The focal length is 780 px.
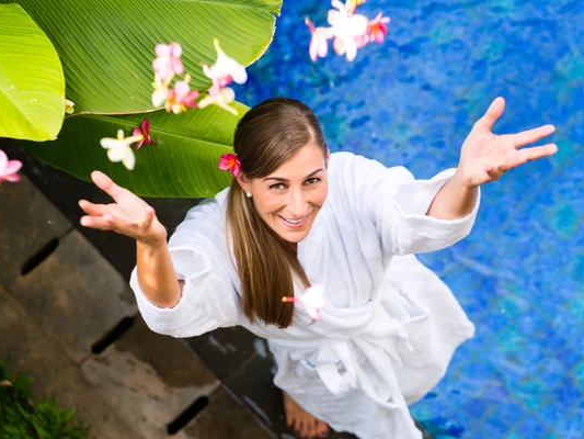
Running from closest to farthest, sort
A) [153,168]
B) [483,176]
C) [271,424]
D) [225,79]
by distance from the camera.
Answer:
[483,176] → [225,79] → [153,168] → [271,424]

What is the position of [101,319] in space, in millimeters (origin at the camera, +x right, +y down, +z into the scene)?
(-690, 363, 2830)

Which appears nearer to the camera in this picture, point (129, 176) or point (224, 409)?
point (129, 176)

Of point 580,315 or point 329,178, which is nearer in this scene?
point 329,178

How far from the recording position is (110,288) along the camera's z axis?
2.87 m

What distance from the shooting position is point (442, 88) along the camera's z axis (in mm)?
3301

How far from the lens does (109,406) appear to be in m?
2.73

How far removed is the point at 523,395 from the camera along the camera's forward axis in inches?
115

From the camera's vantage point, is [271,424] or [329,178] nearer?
[329,178]

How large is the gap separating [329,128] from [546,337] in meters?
1.23

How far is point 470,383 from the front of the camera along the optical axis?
295 centimetres

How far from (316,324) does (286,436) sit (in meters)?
1.01

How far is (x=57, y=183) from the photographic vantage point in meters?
3.07

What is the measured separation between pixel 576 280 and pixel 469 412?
67 cm

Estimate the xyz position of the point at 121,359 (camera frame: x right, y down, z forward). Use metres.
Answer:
(-0.61, 0.50, 2.79)

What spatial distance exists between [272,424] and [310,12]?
1.81 metres

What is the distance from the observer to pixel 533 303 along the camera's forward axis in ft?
9.98

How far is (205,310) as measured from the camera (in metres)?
1.63

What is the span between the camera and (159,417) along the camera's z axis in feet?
8.87

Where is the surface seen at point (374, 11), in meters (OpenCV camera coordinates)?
(0.36, -0.91, 3.44)

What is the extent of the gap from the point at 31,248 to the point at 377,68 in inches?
63.2

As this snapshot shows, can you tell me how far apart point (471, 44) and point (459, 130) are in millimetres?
382

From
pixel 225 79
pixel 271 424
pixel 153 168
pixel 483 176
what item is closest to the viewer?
pixel 483 176
